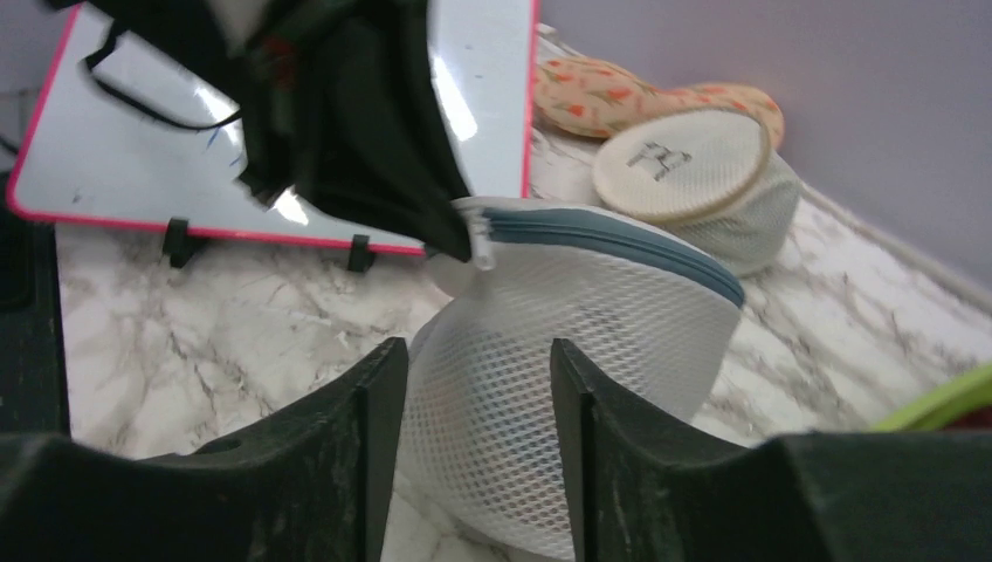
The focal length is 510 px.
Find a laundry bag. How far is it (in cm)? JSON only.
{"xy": [690, 172], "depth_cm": 43.6}
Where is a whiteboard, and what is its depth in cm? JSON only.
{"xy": [111, 170], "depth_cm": 41.3}
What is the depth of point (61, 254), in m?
0.423
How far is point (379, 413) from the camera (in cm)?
11.0
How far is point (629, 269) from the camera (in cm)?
19.2
